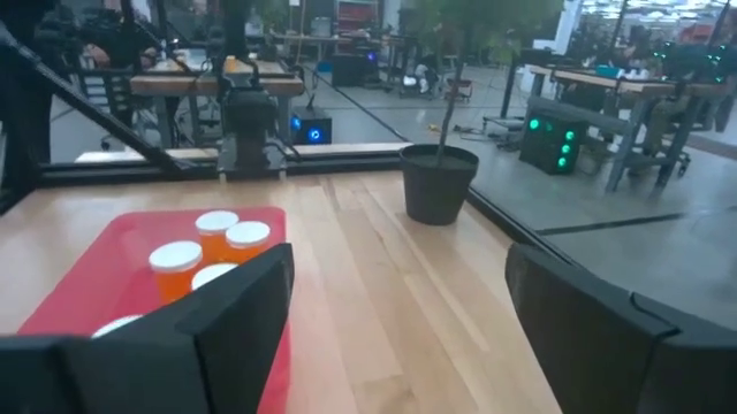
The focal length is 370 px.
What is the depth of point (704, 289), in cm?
181.5
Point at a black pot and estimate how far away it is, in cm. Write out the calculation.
Position in the image: (435, 183)
Edges: (404, 185), (469, 185)
Size in the image = 469 − 404 = 65 px
Real size ≈ 9.4 cm
Depth = focal length × real size / size in the image = 370 × 9.4 / 65 = 53.5 cm
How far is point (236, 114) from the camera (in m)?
0.65
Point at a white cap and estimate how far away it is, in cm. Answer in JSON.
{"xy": [175, 258], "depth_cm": 34.3}
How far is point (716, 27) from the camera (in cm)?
291.5
